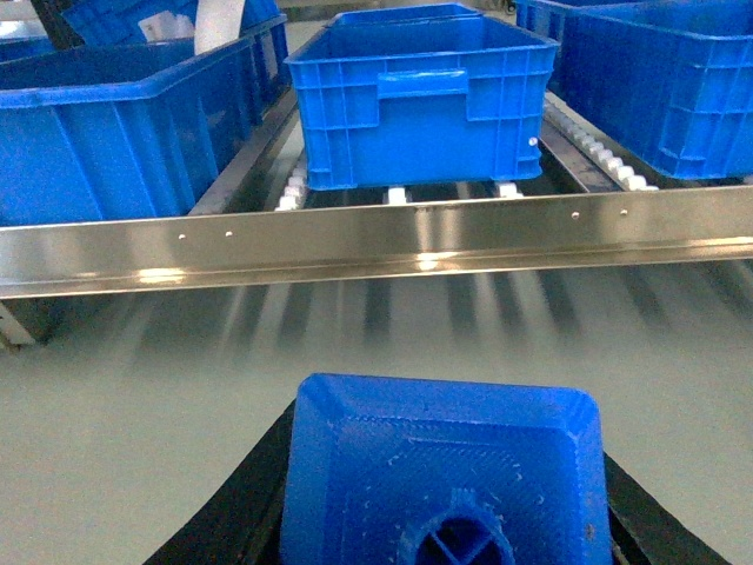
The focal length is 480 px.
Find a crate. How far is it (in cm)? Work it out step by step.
Location: (417, 99)
Edge pixels: (299, 102), (543, 88)
Span in the image = √((543 - 299)² + (102 - 88)²) = 244 px
Real span ≈ 29.7 cm
Distance from the camera = focal length · real span / span in the image = 480 · 29.7 / 244 = 58.4 cm
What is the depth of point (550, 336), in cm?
88.7
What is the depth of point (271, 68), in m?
1.13
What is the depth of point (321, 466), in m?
0.06
